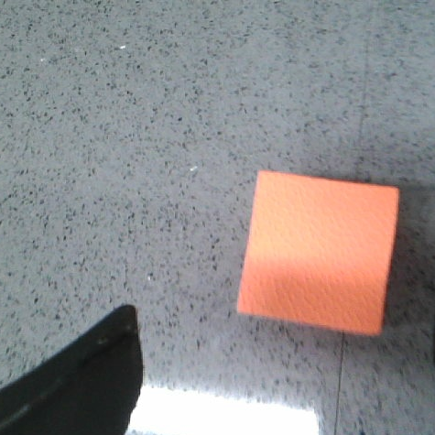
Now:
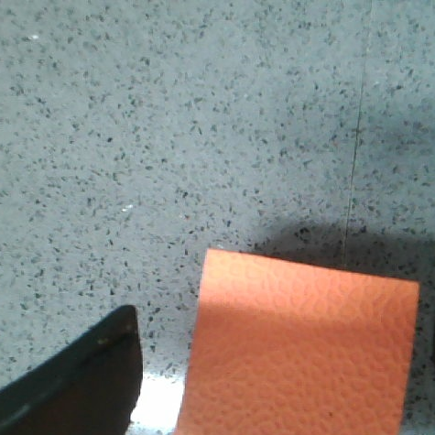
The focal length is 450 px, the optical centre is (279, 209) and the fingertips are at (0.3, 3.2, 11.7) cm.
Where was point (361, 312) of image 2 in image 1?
[360, 208]
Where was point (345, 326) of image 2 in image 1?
[350, 217]
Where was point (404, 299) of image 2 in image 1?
[389, 199]
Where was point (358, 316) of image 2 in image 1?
[358, 210]
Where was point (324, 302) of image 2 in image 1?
[336, 202]
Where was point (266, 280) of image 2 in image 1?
[298, 190]
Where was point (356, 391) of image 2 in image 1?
[358, 256]
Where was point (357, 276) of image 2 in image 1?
[358, 185]
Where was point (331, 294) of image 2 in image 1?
[340, 197]
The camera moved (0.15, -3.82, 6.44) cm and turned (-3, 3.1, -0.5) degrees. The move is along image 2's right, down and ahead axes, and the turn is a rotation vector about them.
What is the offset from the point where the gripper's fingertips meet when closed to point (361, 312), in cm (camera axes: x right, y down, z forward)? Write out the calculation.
Match in image 1: (360, 208)
Lens distortion: small
With the camera's turn undone = (360, 208) rotated by (3, -3.1, 0.5) degrees = (335, 185)
Shift in y = 185 - 312 = -127 px
Pixels from centre = 185 - 209 = -24 px
Depth = (focal length · move down - pixels from centre · move ahead) / shift = (450 · (-3.82) - (-24) · 6.44) / (-127) = (-1719 - (-154.56)) / (-127) = -1564.44 / (-127) = 12.3 cm
Right of the camera = (x - centre x) · depth / focal length = (361 - 279) · 12.3 / 450 = 2.2 cm
Down from the camera = (y - centre y) · depth / focal length = (312 - 209) · 12.3 / 450 = 2.8 cm
Offset = (right, down, depth) - fingertips = (2.2, 2.8, 12.3) - (0.3, 3.2, 11.7) = (1.9, -0.4, 0.6) cm
Between the fingers? maybe
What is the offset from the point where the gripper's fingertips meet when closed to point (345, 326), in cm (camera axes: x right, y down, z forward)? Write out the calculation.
Match in image 1: (350, 217)
Lens distortion: small
With the camera's turn undone = (350, 217) rotated by (3, -3.1, 0.5) degrees = (325, 194)
Shift in y = 194 - 326 = -132 px
Pixels from centre = 194 - 209 = -15 px
Depth = (focal length · move down - pixels from centre · move ahead) / shift = (450 · (-3.82) - (-15) · 6.44) / (-132) = (-1719 - (-96.6)) / (-132) = -1622.4 / (-132) = 12.3 cm
Right of the camera = (x - centre x) · depth / focal length = (345 - 279) · 12.3 / 450 = 1.8 cm
Down from the camera = (y - centre y) · depth / focal length = (326 - 209) · 12.3 / 450 = 3.2 cm
Offset = (right, down, depth) - fingertips = (1.8, 3.2, 12.3) - (0.3, 3.2, 11.7) = (1.5, 0.0, 0.6) cm
Between the fingers? maybe
